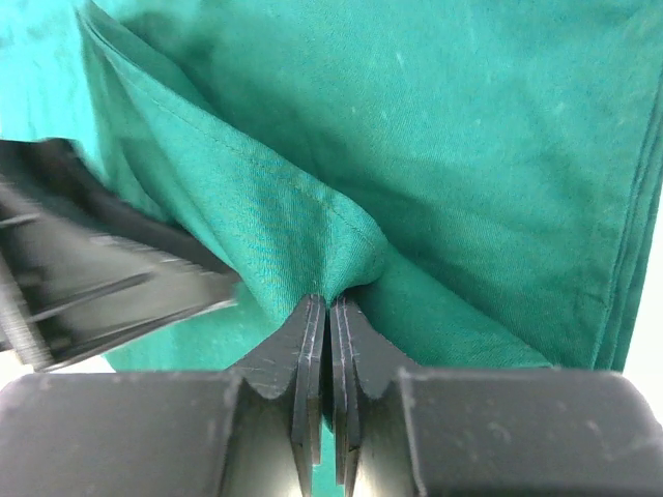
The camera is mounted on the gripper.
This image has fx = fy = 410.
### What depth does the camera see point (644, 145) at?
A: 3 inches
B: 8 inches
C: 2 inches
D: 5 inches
D

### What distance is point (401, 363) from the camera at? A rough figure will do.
3 inches

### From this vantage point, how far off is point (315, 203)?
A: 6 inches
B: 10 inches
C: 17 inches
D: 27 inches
A

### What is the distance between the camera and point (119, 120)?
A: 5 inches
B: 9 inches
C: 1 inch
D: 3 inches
B

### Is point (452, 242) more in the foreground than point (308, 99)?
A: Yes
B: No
A

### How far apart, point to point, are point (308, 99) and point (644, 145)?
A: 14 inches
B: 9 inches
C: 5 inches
C

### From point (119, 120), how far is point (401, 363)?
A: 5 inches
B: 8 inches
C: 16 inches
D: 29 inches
B

